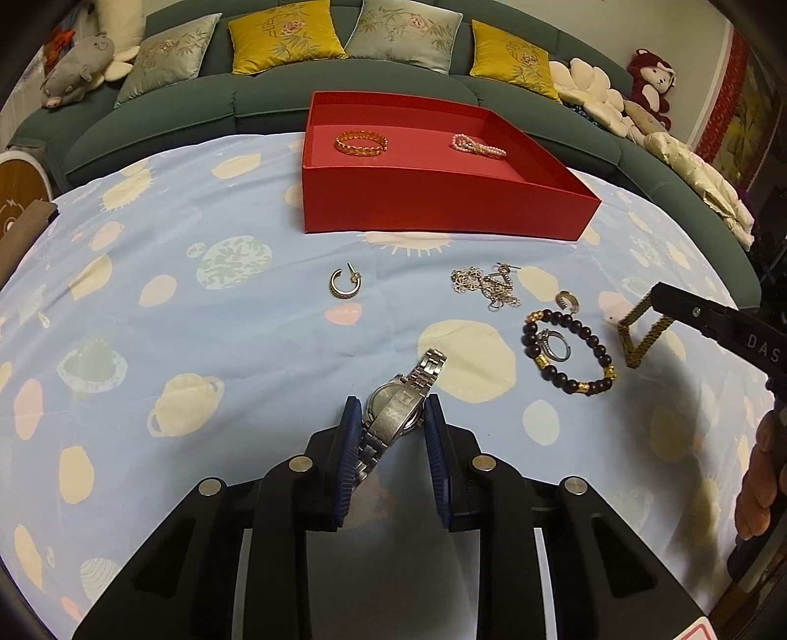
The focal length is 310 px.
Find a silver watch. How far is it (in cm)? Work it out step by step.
Position in the image: (394, 405)
Edge pixels: (372, 392), (410, 430)
Size in pixels = sqrt((410 - 372)**2 + (430 - 392)**2) = 54 px
True size ~ 2.3 cm
Distance from the camera = focal length * true size / size in pixels = 310 * 2.3 / 54 = 13.2 cm
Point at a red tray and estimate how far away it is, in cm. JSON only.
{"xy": [422, 185], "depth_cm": 17.4}
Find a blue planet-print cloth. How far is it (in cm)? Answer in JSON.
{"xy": [176, 343], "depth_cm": 13.3}
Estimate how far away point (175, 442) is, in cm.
10.5
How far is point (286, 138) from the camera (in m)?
0.288
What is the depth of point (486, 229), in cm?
21.4
